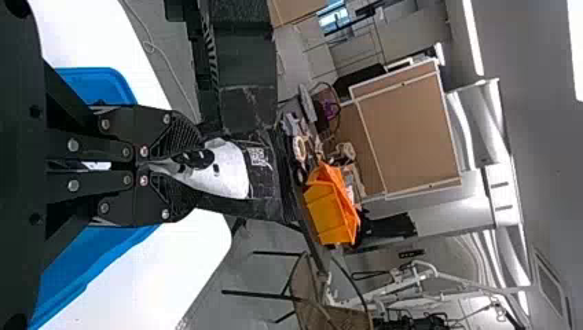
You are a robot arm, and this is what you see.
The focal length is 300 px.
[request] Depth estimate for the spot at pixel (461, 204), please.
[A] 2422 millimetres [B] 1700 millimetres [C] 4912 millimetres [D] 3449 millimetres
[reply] C
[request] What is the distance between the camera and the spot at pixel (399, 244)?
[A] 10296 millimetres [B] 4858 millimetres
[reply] B
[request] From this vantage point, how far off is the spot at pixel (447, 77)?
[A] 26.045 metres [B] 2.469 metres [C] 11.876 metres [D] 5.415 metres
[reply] D
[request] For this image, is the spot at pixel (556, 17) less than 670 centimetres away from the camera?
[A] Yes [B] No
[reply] A
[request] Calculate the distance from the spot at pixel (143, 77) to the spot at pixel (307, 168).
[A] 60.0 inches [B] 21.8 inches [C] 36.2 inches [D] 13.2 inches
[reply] C
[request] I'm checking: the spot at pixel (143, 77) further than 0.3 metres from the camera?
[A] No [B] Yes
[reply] B
